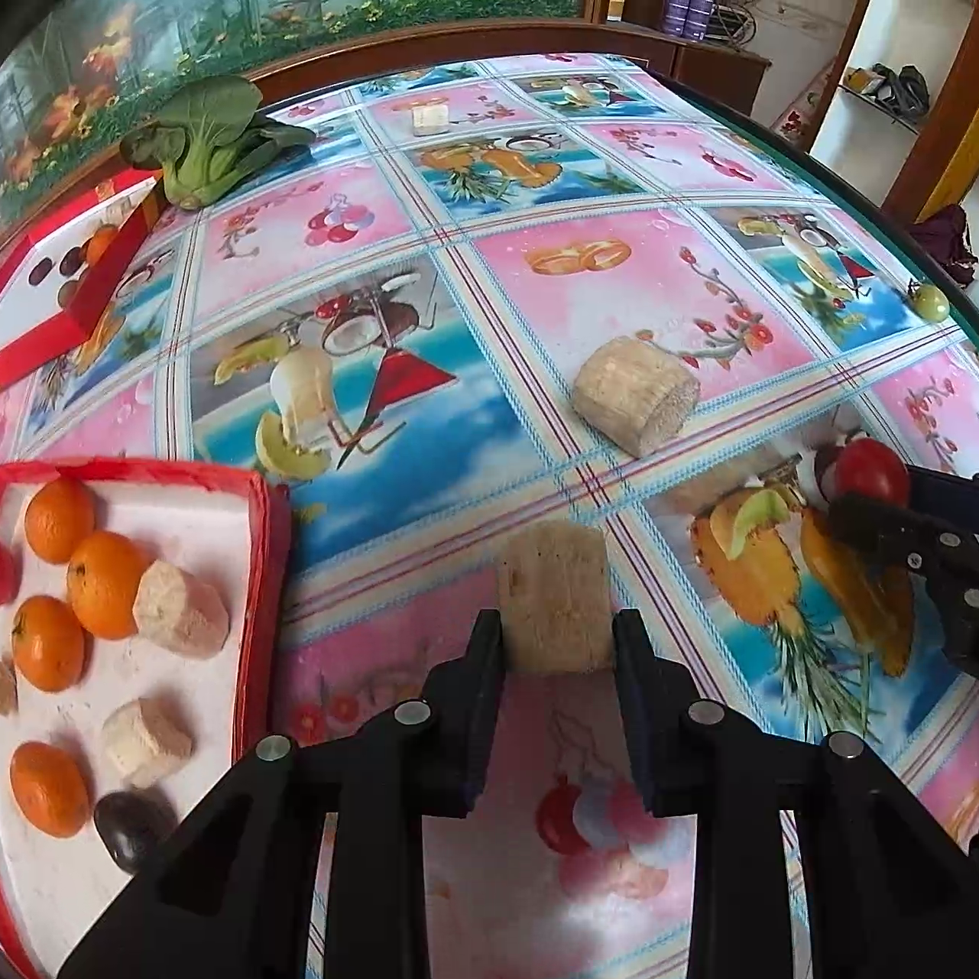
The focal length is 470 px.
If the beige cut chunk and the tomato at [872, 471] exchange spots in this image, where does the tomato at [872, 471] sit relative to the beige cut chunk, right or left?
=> left
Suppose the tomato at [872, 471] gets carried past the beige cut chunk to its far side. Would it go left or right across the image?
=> left
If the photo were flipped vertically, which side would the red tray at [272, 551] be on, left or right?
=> left
